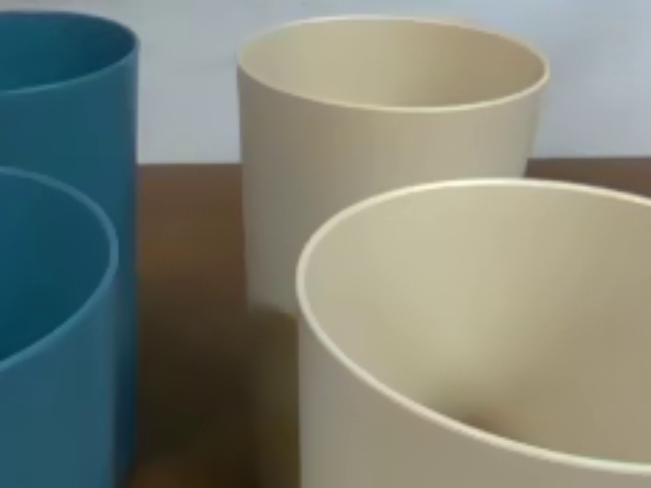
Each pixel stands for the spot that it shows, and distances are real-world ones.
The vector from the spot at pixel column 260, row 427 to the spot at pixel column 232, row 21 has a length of 33 centimetres.
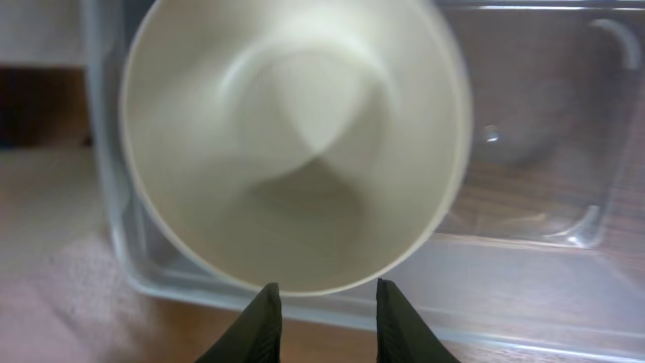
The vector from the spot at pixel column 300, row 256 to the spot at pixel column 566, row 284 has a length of 21 centimetres.
